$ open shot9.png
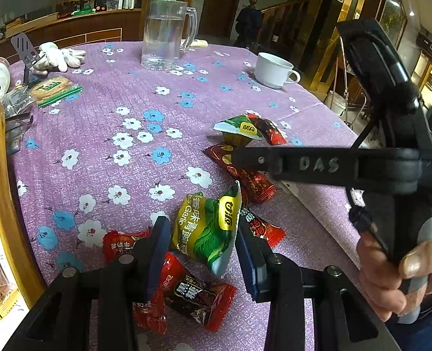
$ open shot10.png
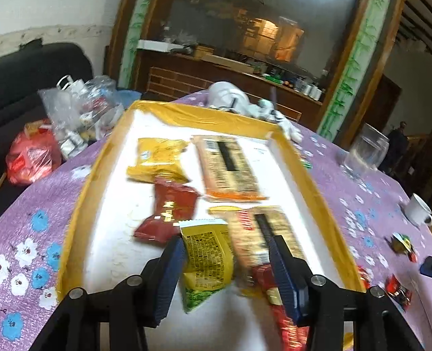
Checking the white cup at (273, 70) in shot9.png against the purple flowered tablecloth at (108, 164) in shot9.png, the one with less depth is the purple flowered tablecloth.
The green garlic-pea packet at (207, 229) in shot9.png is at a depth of 0.117m.
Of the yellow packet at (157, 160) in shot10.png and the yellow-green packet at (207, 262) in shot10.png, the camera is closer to the yellow-green packet.
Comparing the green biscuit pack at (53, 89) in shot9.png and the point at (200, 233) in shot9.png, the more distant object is the green biscuit pack at (53, 89) in shot9.png.
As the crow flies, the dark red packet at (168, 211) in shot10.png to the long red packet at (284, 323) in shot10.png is 0.128m.
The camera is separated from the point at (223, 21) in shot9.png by 3.652m.
